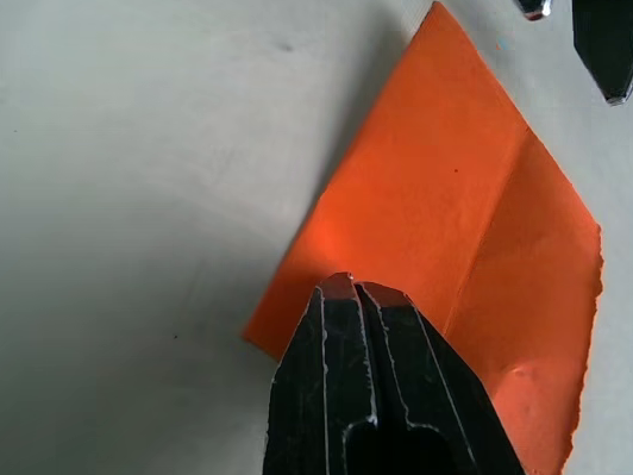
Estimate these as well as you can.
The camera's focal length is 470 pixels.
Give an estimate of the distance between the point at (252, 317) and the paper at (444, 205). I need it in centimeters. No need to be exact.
6
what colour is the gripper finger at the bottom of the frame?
It's black, with paler worn lines along its edges.
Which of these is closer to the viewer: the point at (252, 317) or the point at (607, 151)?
point at (252, 317)
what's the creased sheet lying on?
It's lying on a plain grey surface.
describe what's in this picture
A close-up of a creased orange sheet of paper with one ragged edge on a grey surface, with a dark gripper finger in front of it and more dark parts at the top right.
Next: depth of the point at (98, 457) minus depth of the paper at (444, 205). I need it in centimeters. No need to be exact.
-5
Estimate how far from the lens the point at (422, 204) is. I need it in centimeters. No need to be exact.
13
